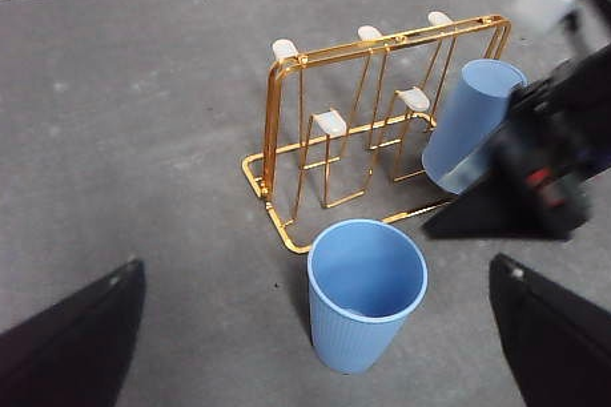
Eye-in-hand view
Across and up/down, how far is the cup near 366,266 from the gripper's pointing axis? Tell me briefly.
The gripper should go 3.7 cm right and 17.4 cm down.

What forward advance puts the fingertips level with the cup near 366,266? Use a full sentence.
For the fingertips to be even with the cup near 366,266, the arm must advance 29.5 cm.

